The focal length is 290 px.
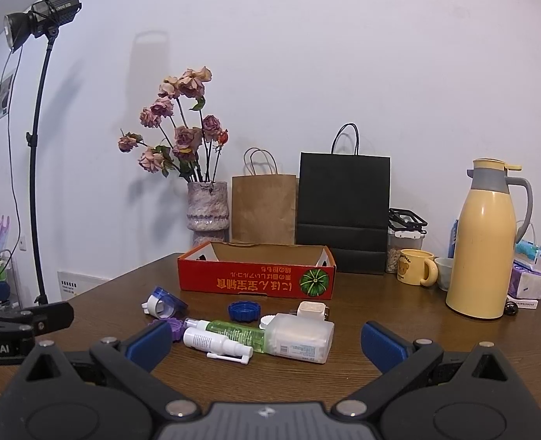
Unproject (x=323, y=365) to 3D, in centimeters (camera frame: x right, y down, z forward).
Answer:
(6.8, 18.2, 33.0)

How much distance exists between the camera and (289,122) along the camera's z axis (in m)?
0.891

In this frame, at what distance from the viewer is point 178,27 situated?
936mm

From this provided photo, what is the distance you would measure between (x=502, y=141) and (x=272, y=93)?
32.06 inches

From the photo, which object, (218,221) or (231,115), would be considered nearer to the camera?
(218,221)

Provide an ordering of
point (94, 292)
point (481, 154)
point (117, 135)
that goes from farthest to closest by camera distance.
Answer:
1. point (117, 135)
2. point (481, 154)
3. point (94, 292)

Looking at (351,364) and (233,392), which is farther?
(351,364)

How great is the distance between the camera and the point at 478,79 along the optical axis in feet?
2.407

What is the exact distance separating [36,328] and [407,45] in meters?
1.115

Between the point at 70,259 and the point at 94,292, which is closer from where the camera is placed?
the point at 94,292

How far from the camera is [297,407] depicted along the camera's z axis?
0.169 feet

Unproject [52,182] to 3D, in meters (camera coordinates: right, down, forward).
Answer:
(-1.077, -0.223, 1.134)

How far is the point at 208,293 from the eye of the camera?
0.590 metres

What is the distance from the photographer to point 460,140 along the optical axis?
0.778 m

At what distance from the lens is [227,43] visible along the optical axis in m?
0.905

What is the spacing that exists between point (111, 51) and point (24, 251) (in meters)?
1.204

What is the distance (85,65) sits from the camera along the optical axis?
1042mm

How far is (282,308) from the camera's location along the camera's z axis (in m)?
0.518

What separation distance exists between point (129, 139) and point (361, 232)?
2.485ft

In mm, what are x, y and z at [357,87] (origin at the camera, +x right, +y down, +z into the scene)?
(277, -431, 834)

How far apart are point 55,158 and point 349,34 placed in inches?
54.15

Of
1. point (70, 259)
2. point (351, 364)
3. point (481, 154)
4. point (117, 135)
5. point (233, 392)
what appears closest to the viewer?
point (233, 392)

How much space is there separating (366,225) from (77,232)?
3.944ft
